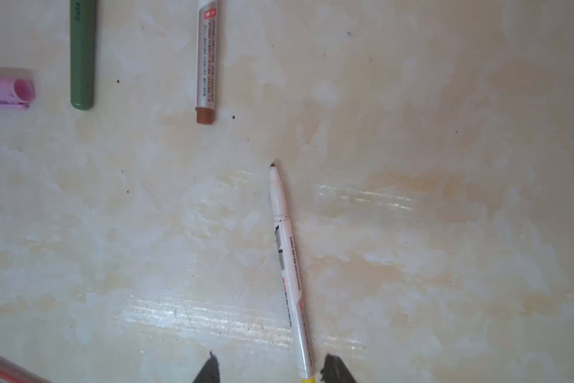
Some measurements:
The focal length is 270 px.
To bring the brown cap at <205, 115> into the middle of the view after focusing on the dark green pen at <82, 41>, should I tell the operator to pan right or left? -> right
In a NumPy image array indexed as img[row, col] with row 0 at the top, is the row index of the brown cap at <205, 115> larger than that of the dark green pen at <82, 41>? -> yes
If this image were shown on a transparent display and viewed from its front, is the brown cap at <205, 115> to the right or left of the dark green pen at <82, 41>? -> right
